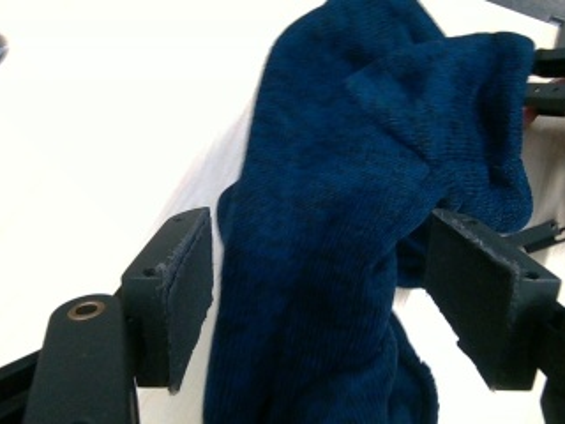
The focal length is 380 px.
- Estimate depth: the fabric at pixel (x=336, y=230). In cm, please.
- roughly 14.0 cm
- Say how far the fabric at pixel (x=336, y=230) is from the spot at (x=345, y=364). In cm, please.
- roughly 4.7 cm
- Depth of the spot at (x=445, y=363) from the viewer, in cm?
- roughly 23.3 cm
